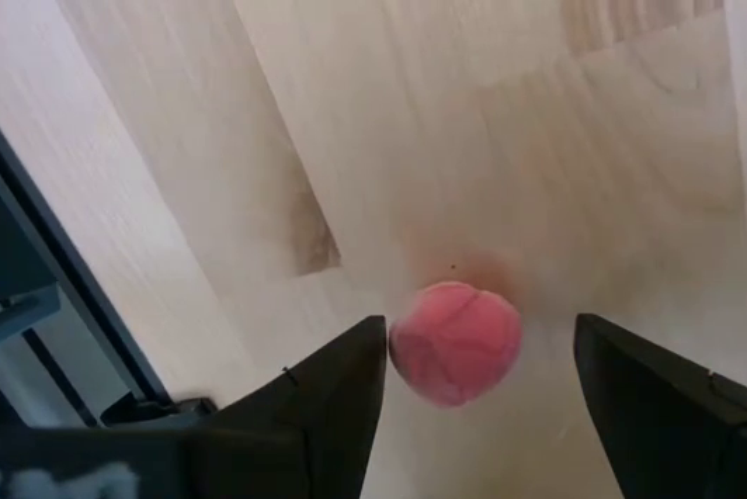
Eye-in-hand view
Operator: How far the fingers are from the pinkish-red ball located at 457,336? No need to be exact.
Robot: 1 centimetre
